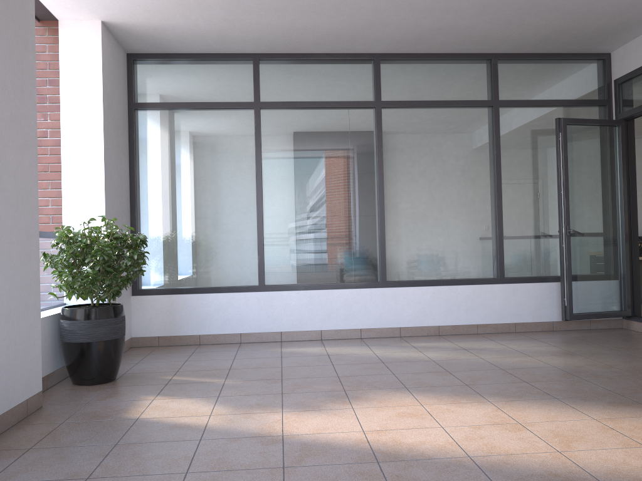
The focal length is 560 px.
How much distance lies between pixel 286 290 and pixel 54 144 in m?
2.47

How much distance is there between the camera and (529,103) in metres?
5.80

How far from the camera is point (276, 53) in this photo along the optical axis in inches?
221

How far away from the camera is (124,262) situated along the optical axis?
395 centimetres

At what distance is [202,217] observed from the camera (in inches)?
219

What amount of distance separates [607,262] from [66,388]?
507cm

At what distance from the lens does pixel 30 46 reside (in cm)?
333

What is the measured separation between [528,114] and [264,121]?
275cm

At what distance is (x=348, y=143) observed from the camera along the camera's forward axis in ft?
18.6

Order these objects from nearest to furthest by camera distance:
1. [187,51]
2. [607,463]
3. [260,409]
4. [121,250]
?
[607,463], [260,409], [121,250], [187,51]

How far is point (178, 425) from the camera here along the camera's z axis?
2.94 meters

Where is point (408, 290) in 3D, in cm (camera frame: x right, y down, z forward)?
(89, 51, 563)

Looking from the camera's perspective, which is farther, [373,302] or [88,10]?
[373,302]

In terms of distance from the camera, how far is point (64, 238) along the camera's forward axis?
12.4ft

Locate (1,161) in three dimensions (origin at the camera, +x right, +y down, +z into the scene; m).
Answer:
(-1.69, -0.42, 2.95)

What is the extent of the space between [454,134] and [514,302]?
1.84m

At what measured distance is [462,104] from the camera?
5.74 m

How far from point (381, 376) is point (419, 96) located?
3107 mm

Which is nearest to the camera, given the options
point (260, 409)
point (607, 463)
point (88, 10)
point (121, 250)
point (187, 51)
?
point (607, 463)

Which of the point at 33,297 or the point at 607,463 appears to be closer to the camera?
the point at 607,463

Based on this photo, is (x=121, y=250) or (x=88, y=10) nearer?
(x=121, y=250)

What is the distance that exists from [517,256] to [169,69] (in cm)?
403

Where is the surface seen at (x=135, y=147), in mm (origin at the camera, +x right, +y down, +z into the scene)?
(-1839, -921, 5499)
